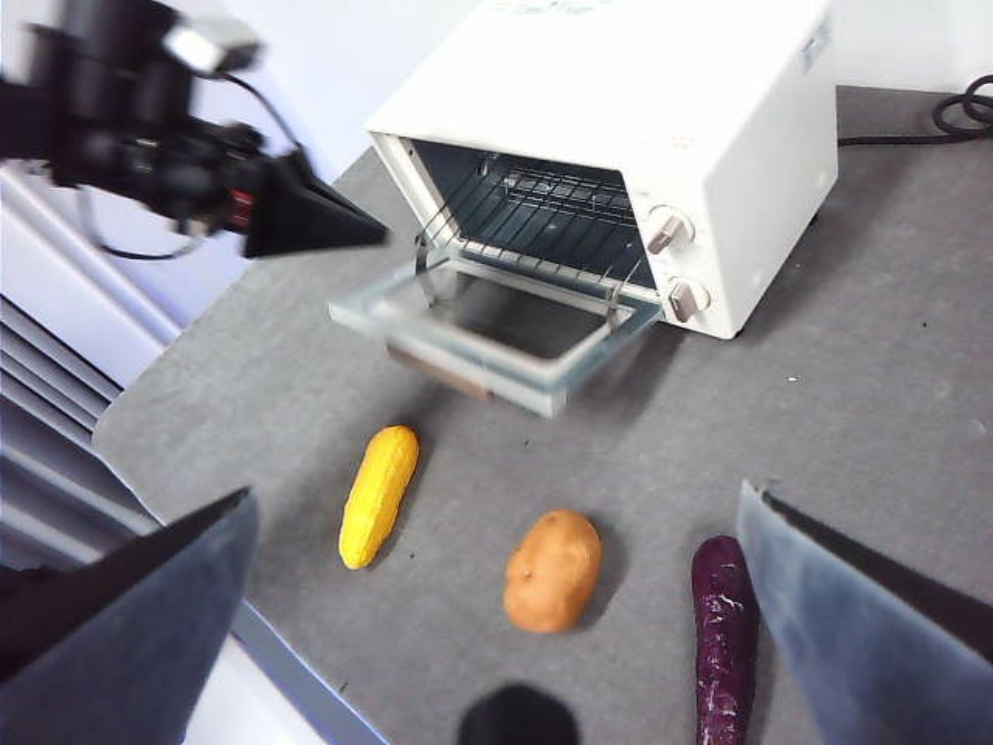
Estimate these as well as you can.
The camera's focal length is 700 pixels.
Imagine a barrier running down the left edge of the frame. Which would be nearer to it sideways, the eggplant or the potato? the potato
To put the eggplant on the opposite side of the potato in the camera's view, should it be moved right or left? left
